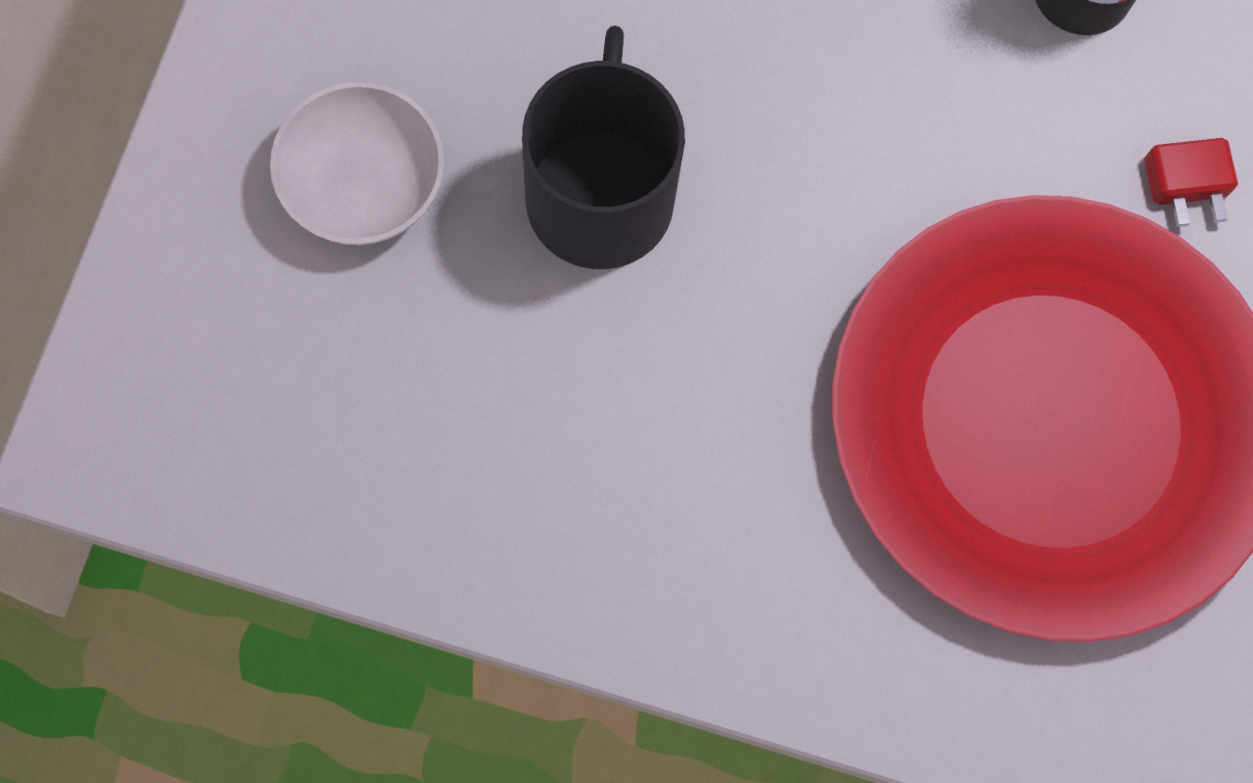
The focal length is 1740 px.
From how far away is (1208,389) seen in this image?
96.7cm

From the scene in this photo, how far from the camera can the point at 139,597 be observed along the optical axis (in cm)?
171.8

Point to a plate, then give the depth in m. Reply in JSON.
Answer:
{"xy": [1052, 417], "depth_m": 0.965}

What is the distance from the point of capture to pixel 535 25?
3.344ft

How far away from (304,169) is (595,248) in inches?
6.87

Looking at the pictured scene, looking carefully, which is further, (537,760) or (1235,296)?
(537,760)

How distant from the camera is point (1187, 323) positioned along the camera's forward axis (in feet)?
3.196

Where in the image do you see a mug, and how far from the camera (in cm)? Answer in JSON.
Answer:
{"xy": [602, 161], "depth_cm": 99.5}

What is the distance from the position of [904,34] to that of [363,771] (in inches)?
38.13

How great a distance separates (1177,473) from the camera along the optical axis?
3.147ft

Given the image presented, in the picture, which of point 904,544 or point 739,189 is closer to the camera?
point 904,544

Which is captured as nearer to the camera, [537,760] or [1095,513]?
[1095,513]

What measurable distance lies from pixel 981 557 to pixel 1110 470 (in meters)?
0.091

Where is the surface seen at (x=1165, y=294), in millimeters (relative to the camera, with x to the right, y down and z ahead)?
(302, -55, 977)

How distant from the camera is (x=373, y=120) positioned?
99.0 centimetres

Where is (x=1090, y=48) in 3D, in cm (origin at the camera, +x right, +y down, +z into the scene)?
(27.4, -20.2, 102.8)

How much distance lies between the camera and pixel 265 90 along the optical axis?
1.003 meters

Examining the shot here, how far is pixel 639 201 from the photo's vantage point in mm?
897

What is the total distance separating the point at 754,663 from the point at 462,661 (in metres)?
0.826
